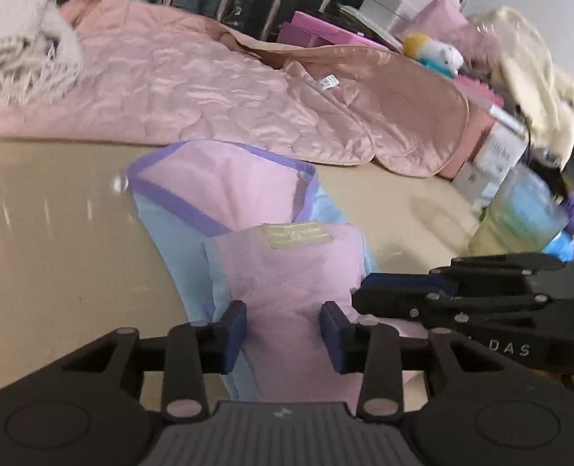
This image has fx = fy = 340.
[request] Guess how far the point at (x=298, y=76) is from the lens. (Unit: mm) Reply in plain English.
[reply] Measured from the camera, the point at (x=298, y=76) is 565 mm away.
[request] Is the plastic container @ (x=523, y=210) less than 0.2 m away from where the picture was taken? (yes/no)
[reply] no
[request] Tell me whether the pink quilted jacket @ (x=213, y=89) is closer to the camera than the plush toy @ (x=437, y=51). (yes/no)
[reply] yes
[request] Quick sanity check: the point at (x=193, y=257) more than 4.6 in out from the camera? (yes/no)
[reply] yes
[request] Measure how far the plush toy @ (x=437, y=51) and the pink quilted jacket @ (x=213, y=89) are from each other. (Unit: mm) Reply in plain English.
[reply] Measured in 3D, the distance from the plush toy @ (x=437, y=51) to the pink quilted jacket @ (x=213, y=89) is 405 mm.
